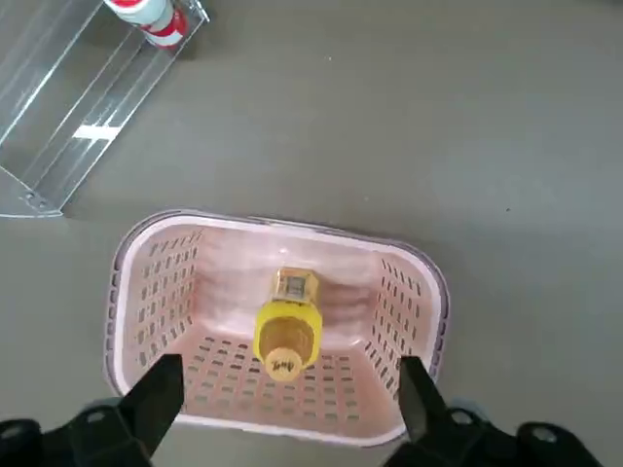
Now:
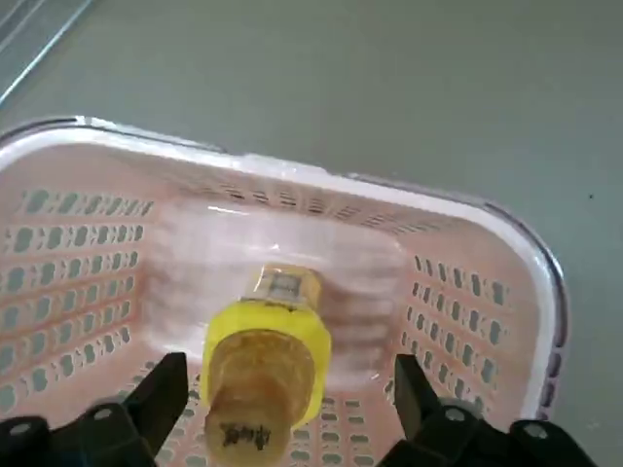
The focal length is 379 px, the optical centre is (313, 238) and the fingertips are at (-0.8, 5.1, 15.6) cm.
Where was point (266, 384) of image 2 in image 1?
[290, 343]
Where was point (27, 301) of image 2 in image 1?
[148, 304]
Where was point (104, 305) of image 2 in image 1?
[179, 301]
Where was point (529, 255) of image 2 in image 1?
[426, 272]
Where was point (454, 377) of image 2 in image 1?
[400, 337]
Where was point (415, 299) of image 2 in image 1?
[382, 287]
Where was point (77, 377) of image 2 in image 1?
[169, 346]
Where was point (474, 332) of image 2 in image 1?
[409, 310]
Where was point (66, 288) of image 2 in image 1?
[162, 294]
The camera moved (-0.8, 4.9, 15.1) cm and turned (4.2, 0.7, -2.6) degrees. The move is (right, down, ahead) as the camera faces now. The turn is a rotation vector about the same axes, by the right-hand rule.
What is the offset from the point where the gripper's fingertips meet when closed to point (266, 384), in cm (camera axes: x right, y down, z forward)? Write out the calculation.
In image 1: (290, 343)
Lens distortion: small, but the shift is too small to rely on once the turn is undone
Depth by eye ≈ 14.0 cm
Right of the camera = (x − centre x) × depth ÷ focal length = (266 − 313) × 14.0 ÷ 379 = -1.7 cm
Down from the camera = (y − centre y) × depth ÷ focal length = (384 − 238) × 14.0 ÷ 379 = 5.4 cm
From the fingertips = (right, down, depth) − fingertips = (-1.7, 5.4, 14.0) − (-0.8, 5.1, 15.6) = (-0.9, 0.3, -1.6) cm
Between the fingers? yes
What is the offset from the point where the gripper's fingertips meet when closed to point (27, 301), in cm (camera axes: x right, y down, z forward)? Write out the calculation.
In image 1: (148, 304)
Lens distortion: small
Without the rotation = (148, 304) rotated by (-4.2, -0.7, 2.6) degrees = (136, 326)
Parallax in x = 136 − 27 = 109 px
Pixels from centre = 136 − 313 = -177 px
Depth = (focal length × move right − pixels from centre × move ahead) ÷ parallax = (379 × (-0.8) − (-177) × 15.1) ÷ 109 = (-303.2 − (-2672.7)) ÷ 109 = 2369.5 ÷ 109 = 21.7 cm
Right of the camera ≈ -16.6 cm
Down from the camera ≈ 3.6 cm
From the fingertips = (right, down, depth) − fingertips = (-16.6, 3.6, 21.7) − (-0.8, 5.1, 15.6) = (-15.8, -1.5, 6.1) cm
Between the fingers? no
